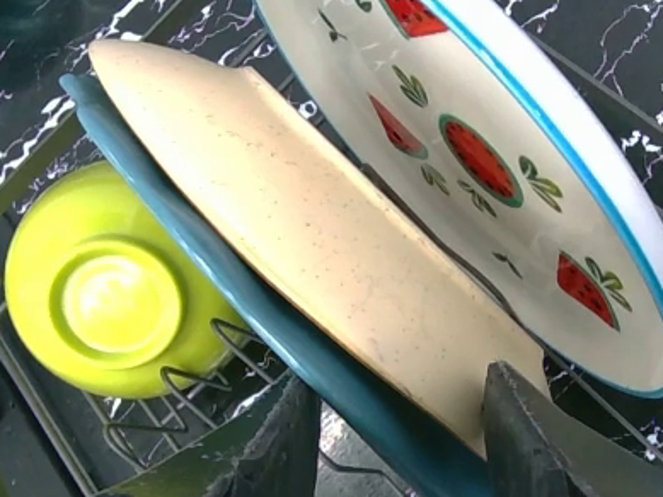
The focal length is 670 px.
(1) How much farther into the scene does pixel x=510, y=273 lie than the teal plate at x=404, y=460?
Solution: 15.2 centimetres
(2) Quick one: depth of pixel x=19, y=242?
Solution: 28.3 centimetres
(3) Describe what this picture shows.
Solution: A gripper reaches toward plates standing in a wire dish rack, next to an upturned lime-green bowl, on a dark surface with white veins.
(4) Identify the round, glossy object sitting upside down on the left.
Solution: It is a bowl.
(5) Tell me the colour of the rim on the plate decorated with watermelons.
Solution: The rim is bright blue.
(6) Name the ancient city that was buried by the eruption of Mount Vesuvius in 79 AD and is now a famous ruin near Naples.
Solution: The city was Pompeii.
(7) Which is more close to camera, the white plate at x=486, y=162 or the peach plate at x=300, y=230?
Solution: The peach plate
